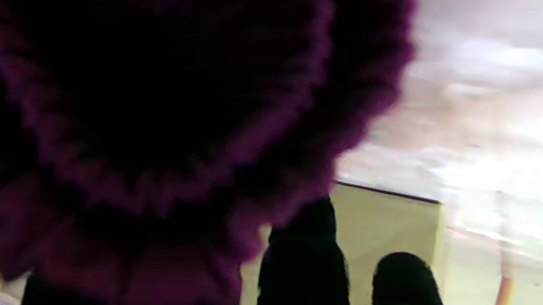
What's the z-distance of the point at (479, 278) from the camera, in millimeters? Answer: It's 624 mm away.
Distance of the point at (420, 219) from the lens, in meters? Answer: It's about 0.26 m away.
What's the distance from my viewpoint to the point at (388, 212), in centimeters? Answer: Estimated at 26 cm.
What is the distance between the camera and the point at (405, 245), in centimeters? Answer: 26 cm.
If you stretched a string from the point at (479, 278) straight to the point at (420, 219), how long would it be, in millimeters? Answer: About 412 mm.
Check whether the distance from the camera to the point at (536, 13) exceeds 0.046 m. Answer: Yep
